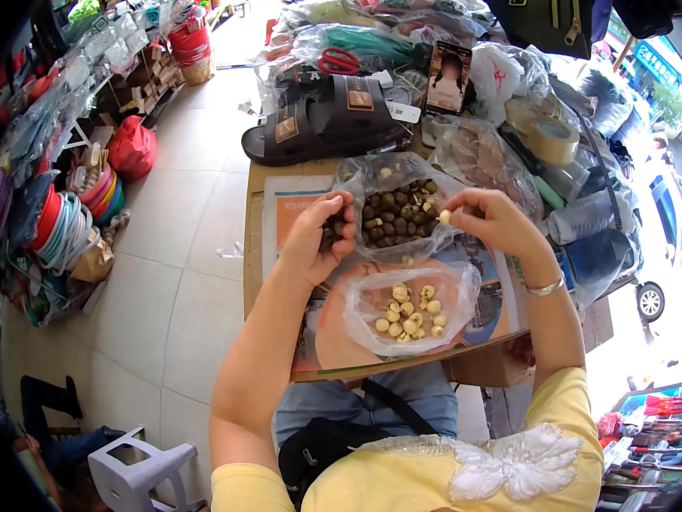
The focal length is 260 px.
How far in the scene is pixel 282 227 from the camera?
36.5 centimetres

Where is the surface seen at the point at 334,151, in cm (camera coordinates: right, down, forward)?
(-1.1, -16.5, 39.3)

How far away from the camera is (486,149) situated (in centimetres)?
35.3

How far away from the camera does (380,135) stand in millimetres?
392

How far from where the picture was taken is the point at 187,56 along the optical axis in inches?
54.17

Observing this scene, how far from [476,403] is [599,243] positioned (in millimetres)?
966

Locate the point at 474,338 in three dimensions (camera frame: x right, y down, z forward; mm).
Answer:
(182, 115, 314)

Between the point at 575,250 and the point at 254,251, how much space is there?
57.3 cm

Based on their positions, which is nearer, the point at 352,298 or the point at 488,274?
the point at 352,298

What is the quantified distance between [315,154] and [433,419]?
21.76 inches

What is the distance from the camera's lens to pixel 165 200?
1.27 meters

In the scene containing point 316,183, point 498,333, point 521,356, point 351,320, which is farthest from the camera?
point 521,356

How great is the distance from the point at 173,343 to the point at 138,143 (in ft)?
3.87

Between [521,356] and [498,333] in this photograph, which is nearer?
[498,333]

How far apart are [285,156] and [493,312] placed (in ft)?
1.30

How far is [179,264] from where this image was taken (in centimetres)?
111.7

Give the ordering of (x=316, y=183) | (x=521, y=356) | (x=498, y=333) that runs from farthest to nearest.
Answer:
(x=521, y=356)
(x=316, y=183)
(x=498, y=333)

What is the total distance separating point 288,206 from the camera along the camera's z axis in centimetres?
37.4

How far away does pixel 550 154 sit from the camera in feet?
1.12

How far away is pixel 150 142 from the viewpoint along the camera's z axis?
4.194 ft

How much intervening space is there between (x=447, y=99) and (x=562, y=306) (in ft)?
1.32

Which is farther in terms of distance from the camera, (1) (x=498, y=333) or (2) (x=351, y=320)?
(1) (x=498, y=333)

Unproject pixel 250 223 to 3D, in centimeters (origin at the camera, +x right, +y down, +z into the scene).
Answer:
(-13.7, -4.7, 37.6)
